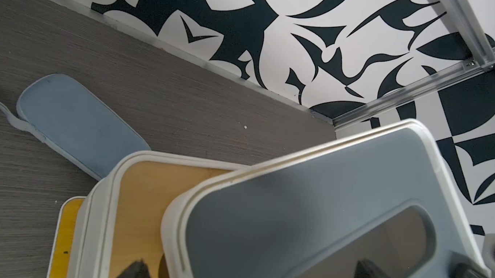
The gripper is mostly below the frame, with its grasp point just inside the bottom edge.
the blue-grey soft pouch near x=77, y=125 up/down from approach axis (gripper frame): 4.5 cm down
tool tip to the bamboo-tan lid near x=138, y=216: 7.1 cm
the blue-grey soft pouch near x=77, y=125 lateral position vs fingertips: 23.1 cm to the left
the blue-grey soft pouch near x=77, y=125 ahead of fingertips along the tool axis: 23.9 cm
